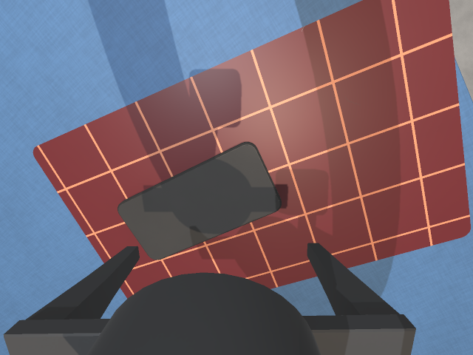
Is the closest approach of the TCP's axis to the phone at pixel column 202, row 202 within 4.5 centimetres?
yes

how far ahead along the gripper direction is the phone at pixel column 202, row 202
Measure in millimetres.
roughly 80 millimetres

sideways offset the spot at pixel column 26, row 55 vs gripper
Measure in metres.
left: 0.168 metres

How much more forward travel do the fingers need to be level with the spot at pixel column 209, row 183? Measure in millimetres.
roughly 78 millimetres

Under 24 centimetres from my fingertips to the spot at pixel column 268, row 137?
yes

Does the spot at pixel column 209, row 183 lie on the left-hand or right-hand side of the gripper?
left

